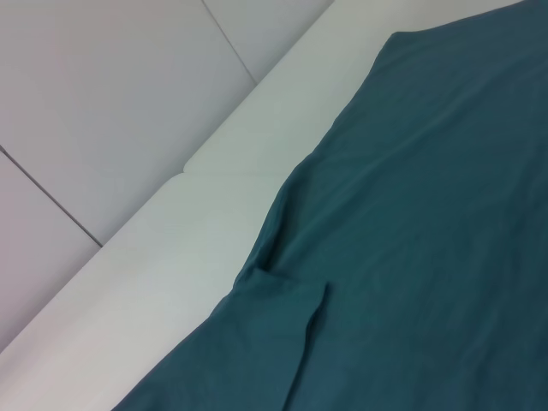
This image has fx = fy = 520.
<question>What's the depth of pixel 327,364 in this frame? Round it.</question>
<answer>approximately 36 cm</answer>
<question>Is pixel 142,98 more distant from the camera than 60 cm?</question>
<answer>yes</answer>
<question>whats closer to the camera the tiled floor at 104,86 or pixel 335,219</question>
<answer>pixel 335,219</answer>
<question>Is the distance from the camera to pixel 492,223 greater than the distance to pixel 38,37?</question>
<answer>no</answer>
